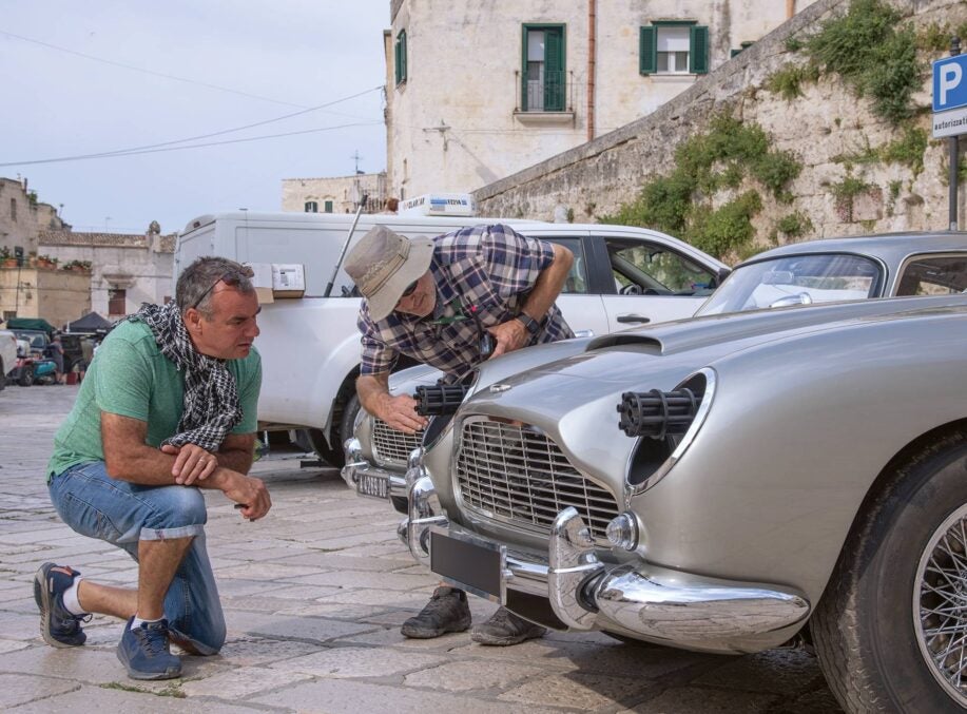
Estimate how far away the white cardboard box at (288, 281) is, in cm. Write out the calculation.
Endpoints: (288, 263), (288, 298)
Actual size ≈ 25.0 cm
Apparent size = 298 - 263 = 35 px
Focal length ≈ 1160 px
Distance from the camera = focal length × actual size / apparent size = 1160 × 25.0 / 35 = 828.6 cm
